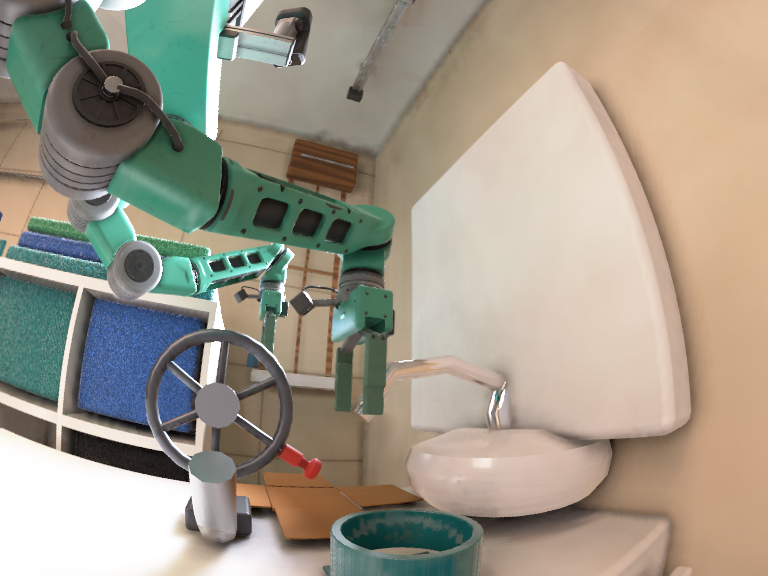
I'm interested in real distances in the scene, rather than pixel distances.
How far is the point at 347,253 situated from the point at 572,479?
0.459 m

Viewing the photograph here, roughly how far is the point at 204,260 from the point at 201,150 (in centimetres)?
46.1

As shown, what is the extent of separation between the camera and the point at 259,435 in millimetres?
369

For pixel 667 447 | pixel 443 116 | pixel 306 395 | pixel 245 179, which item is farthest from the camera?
pixel 306 395

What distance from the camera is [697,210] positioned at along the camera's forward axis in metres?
0.355

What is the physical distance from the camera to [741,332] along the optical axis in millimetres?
270

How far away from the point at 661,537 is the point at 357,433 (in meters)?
1.344

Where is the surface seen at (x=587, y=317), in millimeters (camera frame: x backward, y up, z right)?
(-437, -44, 307)

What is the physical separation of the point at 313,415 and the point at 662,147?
1.528 meters

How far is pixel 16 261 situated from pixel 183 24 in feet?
2.641

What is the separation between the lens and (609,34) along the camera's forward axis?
0.493 meters

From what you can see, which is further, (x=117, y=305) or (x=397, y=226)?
(x=397, y=226)

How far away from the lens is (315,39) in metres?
1.230

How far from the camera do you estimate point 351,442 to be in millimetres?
1430

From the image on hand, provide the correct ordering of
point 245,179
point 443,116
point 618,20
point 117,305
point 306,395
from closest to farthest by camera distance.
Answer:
point 245,179 → point 618,20 → point 117,305 → point 443,116 → point 306,395

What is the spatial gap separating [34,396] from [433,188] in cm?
141.1

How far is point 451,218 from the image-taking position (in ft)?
2.805

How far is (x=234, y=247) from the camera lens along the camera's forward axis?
1489mm

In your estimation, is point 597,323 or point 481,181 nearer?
point 597,323

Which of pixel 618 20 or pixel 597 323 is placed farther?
pixel 618 20

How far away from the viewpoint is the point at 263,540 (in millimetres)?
355

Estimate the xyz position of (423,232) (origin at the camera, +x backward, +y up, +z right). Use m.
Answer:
(-0.993, 0.168, 0.119)

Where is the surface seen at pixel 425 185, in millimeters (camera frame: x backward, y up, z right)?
(-1306, 417, 169)
